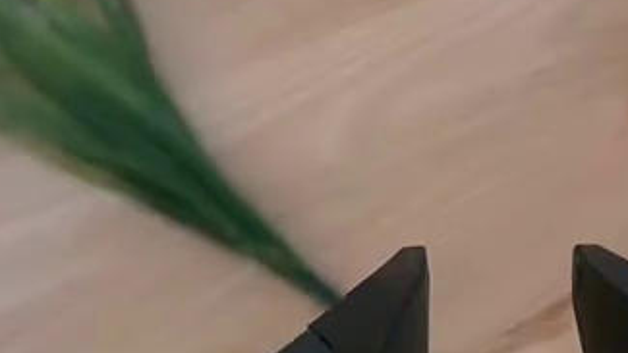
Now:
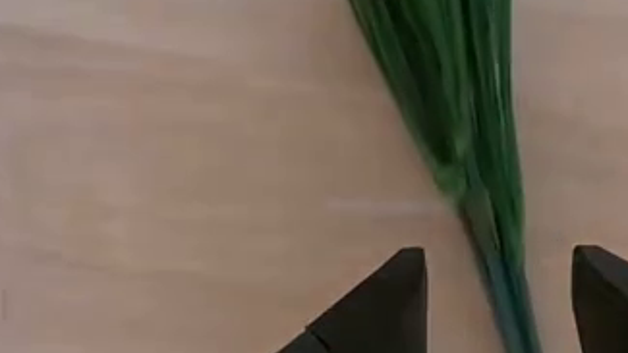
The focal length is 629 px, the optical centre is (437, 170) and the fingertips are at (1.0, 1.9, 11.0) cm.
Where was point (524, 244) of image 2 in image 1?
[302, 255]
